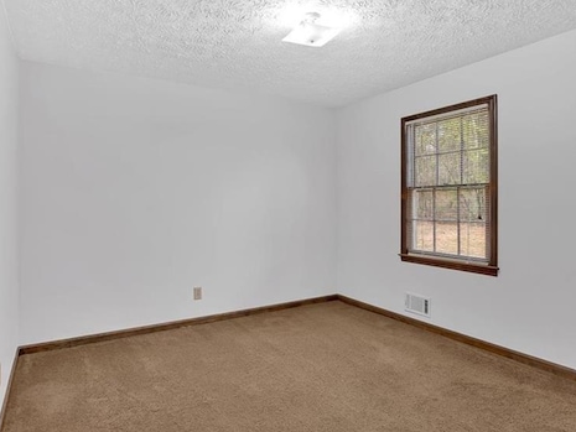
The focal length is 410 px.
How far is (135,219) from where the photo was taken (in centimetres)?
370

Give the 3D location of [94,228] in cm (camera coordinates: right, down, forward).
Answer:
(-173, 11, 349)

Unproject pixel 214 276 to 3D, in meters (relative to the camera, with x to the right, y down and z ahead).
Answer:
(-0.77, 0.63, 4.21)

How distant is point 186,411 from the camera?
242 cm

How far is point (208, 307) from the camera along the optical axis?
4.17 metres

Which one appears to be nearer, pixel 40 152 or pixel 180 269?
pixel 40 152

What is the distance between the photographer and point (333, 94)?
14.9 feet

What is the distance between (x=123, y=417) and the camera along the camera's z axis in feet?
7.62

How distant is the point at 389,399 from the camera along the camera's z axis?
2.66 m

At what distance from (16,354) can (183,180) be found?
6.67ft

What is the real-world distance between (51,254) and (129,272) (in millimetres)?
684

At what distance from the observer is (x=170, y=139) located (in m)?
3.90

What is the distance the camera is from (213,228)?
4.20 m

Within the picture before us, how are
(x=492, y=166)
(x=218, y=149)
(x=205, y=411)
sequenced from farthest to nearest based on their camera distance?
(x=218, y=149)
(x=492, y=166)
(x=205, y=411)

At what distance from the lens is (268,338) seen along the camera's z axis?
3.74m

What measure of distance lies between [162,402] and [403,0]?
285 cm

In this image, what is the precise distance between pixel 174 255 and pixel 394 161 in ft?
8.19

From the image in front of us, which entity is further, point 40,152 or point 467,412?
point 40,152

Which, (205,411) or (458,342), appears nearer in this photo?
(205,411)

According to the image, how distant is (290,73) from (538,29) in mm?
1914

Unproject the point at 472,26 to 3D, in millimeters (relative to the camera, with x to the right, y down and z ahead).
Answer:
(1260, -1307, 2866)

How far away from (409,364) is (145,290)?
238 centimetres

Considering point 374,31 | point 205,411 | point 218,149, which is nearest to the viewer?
point 205,411
